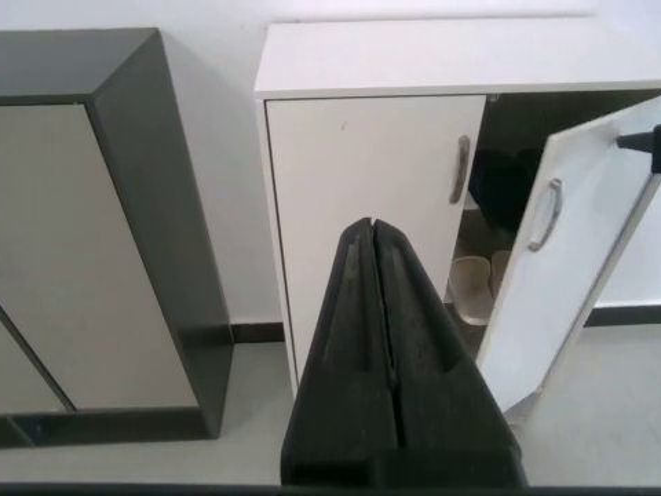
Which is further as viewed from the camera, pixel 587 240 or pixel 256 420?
pixel 256 420

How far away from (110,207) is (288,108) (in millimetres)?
253

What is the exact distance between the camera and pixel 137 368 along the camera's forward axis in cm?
77.9

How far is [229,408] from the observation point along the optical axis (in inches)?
40.04

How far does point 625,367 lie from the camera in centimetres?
107.3

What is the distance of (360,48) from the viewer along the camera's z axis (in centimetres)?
57.6

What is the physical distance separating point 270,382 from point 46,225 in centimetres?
63.0

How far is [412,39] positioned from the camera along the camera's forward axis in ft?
1.99

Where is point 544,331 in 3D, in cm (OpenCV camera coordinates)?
(32.6, 12.7, 69.4)

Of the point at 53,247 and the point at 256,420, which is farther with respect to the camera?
the point at 256,420

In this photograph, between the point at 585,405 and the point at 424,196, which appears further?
the point at 585,405

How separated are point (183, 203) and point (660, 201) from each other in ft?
3.12

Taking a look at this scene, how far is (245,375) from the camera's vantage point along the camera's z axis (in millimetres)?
1072

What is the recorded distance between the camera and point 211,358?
0.92m

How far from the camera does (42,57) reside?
0.57 meters

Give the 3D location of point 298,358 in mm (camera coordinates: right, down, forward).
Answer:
(-56, 188, 778)

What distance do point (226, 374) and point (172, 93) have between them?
631 mm
